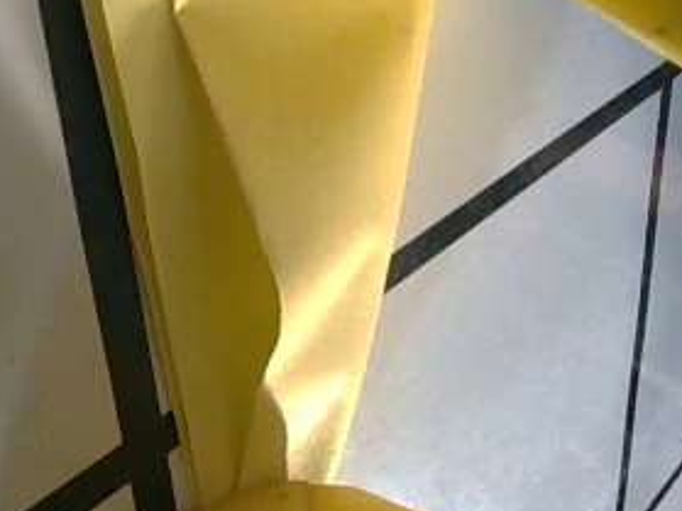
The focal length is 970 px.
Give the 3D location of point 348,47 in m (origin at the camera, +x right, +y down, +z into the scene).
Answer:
(0.001, -0.017, 0.079)

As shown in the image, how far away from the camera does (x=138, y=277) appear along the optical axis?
7.2cm

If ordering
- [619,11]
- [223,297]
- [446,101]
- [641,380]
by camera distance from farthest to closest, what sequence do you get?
[641,380] → [446,101] → [223,297] → [619,11]

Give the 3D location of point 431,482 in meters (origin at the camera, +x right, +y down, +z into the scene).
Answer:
(0.011, 0.028, 0.122)

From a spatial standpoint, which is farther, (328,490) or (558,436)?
(558,436)

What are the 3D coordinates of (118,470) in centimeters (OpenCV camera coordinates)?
(-1.8, 1.7, 7.7)

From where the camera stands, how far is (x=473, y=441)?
0.417ft

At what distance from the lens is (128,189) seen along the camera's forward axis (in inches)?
2.67

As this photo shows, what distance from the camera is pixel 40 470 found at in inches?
2.76

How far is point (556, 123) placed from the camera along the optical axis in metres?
0.118

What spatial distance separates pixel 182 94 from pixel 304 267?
21 millimetres

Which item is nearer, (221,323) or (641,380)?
(221,323)

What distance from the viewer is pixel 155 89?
0.066 m

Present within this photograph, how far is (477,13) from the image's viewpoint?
9.7cm

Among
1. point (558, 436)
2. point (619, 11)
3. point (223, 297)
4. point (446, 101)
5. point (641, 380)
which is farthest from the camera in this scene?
point (641, 380)

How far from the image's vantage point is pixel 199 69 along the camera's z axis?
0.068 meters

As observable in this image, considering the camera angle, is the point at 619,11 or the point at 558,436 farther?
the point at 558,436

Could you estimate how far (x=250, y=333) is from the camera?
0.081m

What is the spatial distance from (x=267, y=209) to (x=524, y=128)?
46 millimetres

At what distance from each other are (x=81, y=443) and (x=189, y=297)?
1.4 cm

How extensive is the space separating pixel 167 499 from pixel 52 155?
0.112ft

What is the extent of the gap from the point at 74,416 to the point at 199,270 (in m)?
0.014
